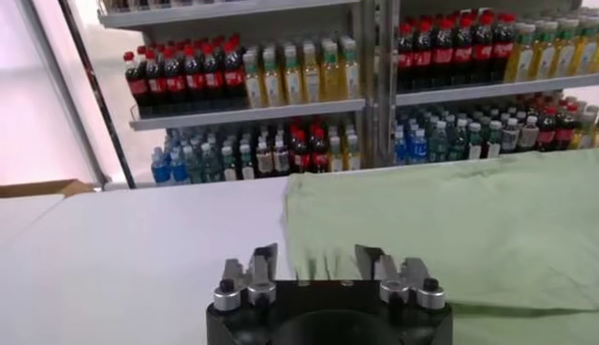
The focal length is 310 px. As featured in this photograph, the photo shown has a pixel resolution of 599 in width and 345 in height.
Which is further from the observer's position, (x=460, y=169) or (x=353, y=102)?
(x=353, y=102)

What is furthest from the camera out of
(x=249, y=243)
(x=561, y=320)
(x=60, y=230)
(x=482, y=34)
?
(x=482, y=34)

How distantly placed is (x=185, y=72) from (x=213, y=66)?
0.107m

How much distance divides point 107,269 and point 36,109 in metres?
1.955

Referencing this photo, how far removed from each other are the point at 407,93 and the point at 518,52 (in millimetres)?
407

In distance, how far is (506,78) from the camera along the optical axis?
1.142 metres

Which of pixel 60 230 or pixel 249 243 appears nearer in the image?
pixel 249 243

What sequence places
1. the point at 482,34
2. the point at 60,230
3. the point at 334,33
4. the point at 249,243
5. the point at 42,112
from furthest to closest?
the point at 42,112
the point at 334,33
the point at 482,34
the point at 60,230
the point at 249,243

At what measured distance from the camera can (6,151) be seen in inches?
73.19

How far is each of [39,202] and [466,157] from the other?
1339mm

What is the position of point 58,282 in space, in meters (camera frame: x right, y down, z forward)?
(-0.263, 0.114, 0.333)

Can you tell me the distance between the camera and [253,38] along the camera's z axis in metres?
1.328

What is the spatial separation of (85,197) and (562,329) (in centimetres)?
61.0

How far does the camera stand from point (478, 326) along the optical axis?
0.244 metres

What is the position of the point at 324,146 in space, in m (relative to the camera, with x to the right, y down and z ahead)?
(0.096, -0.120, 1.208)

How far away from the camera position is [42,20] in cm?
153.9

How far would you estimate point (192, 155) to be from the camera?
47.88 inches

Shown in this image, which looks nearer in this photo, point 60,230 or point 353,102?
point 60,230

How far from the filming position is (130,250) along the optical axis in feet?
1.211

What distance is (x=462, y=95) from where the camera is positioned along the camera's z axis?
1125mm

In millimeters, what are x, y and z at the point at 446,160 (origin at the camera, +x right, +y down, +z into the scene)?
(606, -69, 1265)

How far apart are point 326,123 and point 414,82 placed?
39.2cm

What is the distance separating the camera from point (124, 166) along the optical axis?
3.782 ft
